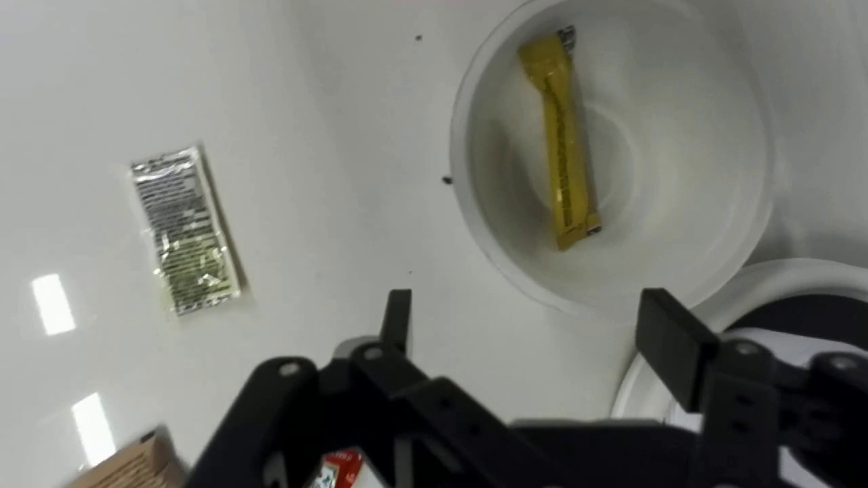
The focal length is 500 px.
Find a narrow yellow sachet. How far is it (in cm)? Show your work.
Pixel: (564, 141)
Endpoints: (543, 37), (576, 241)
Span in pixels = sqrt((576 - 543)^2 + (241 - 37)^2) = 207 px
Real span: about 10.8 cm
Depth = focal length * real span / span in pixels = 500 * 10.8 / 207 = 26.1 cm
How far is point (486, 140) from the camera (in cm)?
25.8
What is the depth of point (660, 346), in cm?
15.0
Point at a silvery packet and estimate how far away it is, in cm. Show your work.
Pixel: (187, 231)
Endpoints: (160, 155), (210, 307)
Span in pixels = sqrt((210 - 160)^2 + (307 - 155)^2) = 160 px
Real span: about 7.8 cm
Depth = focal length * real span / span in pixels = 500 * 7.8 / 160 = 24.4 cm
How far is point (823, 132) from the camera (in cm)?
29.9
